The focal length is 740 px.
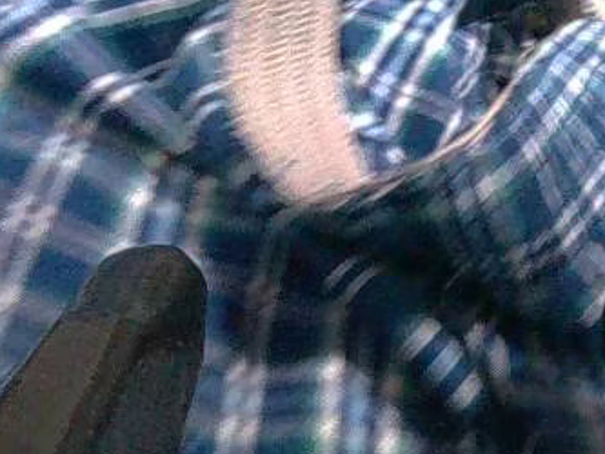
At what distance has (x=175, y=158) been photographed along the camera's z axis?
12.8cm

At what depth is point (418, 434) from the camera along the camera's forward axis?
4.32 inches

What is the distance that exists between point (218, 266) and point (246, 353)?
15 millimetres

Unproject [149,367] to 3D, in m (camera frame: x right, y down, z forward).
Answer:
(-0.015, 0.014, 0.076)

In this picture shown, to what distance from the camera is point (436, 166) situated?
110 mm

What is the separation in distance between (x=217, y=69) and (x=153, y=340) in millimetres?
59

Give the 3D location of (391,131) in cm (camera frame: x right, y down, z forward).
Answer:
(1.6, -1.7, 13.5)

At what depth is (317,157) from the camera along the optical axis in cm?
12.2

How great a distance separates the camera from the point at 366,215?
113 millimetres

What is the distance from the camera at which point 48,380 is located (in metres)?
0.068

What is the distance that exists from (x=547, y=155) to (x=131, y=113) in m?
0.068

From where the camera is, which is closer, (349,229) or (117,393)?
(117,393)

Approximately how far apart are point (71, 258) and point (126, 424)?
0.170 feet

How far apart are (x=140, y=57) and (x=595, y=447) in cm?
9.6

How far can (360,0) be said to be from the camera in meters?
0.160

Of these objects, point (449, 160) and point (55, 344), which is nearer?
point (55, 344)

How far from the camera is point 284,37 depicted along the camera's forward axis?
129mm

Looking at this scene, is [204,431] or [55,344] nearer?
[55,344]

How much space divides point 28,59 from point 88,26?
12mm

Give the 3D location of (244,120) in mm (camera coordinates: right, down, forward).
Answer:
(-9, -17, 120)

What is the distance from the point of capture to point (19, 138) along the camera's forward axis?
120 mm
